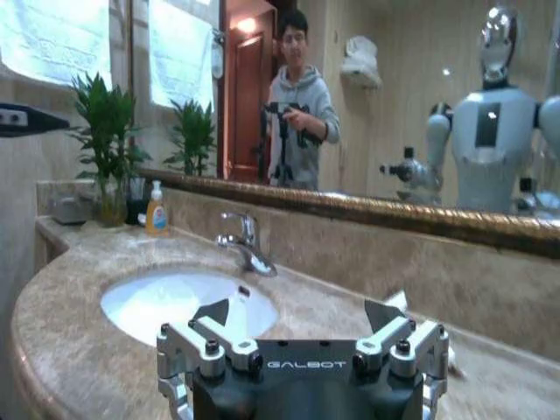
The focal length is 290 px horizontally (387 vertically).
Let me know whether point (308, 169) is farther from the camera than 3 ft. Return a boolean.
true

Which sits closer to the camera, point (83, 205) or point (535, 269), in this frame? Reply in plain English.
Should be point (535, 269).

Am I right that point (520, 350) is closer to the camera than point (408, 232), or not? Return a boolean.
true

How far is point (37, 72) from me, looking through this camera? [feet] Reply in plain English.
It's about 4.4 ft away.

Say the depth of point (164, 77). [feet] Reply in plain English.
It's roughly 5.7 ft from the lens.

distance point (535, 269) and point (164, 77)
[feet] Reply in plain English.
Around 6.0 ft, point to point.

